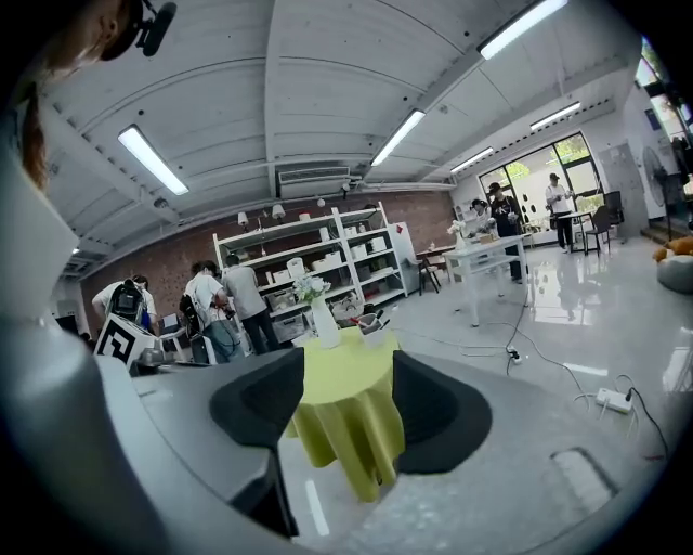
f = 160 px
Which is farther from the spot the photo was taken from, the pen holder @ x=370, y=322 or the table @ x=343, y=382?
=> pen holder
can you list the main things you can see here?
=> there's a round table with a yellow-green cloth, a white vase of flowers, white shelves, a white table, some chairs, a fan, a power strip with cables, and several people.
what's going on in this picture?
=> it's a wide fisheye view of a bright workshop-like room, with a gripper in front of a small cloth-covered table and several people standing around in the background.
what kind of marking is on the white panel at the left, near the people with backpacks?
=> it has a bold black and white square pattern, like a fiducial marker.
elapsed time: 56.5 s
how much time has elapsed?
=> 56.5 s have elapsed.
